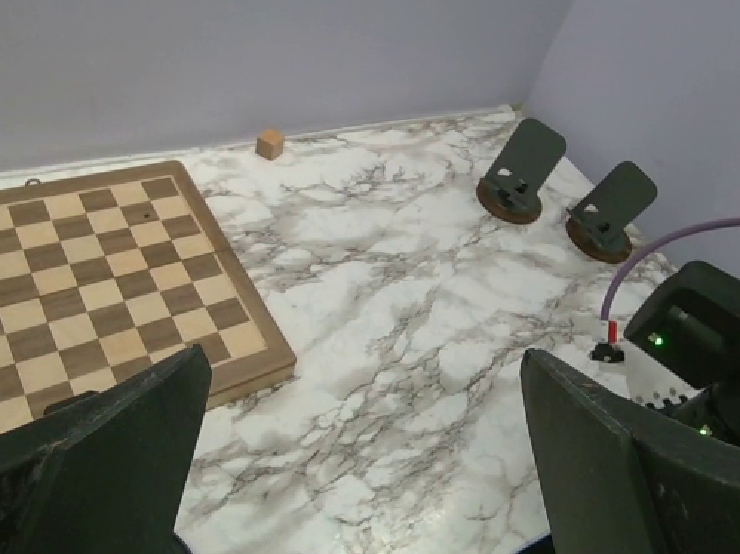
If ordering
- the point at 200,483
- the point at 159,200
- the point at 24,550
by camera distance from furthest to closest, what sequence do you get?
the point at 159,200
the point at 200,483
the point at 24,550

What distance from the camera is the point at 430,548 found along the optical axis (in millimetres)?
460

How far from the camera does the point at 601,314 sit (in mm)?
648

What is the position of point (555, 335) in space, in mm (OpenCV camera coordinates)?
(209, 66, 645)

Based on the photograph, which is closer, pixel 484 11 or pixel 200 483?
pixel 200 483

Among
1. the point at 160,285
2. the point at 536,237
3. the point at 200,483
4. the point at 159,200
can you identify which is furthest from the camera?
the point at 536,237

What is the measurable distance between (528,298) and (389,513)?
1.029ft

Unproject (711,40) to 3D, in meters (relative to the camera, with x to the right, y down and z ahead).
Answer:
(0.428, -0.297, 0.716)

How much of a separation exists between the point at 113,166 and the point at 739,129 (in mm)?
754

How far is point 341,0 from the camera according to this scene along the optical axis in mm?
672

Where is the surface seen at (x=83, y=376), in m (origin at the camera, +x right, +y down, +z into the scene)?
(-0.227, 0.080, 0.463)

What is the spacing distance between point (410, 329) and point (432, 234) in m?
0.15

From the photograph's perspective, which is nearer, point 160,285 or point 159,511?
point 159,511

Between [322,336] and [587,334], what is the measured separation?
0.31 meters

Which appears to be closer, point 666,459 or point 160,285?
point 666,459

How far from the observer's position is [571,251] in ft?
2.46

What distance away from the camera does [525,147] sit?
0.72 metres

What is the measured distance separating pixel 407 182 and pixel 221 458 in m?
0.43

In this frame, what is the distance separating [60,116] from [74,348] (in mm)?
271

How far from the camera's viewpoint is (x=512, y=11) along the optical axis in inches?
32.20

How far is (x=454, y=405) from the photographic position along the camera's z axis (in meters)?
0.56

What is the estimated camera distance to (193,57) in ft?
2.08

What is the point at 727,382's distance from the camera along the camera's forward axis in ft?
1.22
